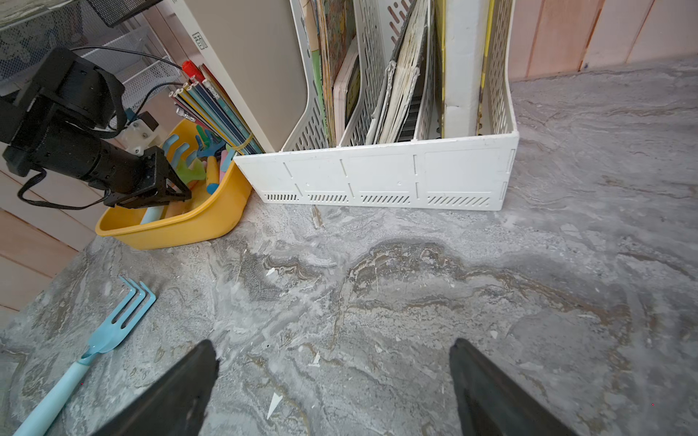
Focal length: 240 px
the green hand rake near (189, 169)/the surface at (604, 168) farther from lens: the green hand rake near (189, 169)
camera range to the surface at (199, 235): 377 millimeters
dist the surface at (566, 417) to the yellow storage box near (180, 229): 446 millimeters
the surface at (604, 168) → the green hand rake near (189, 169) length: 652 millimeters
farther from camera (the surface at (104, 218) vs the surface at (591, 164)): the surface at (104, 218)
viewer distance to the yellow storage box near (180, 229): 363 millimeters
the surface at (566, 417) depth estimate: 163 millimeters
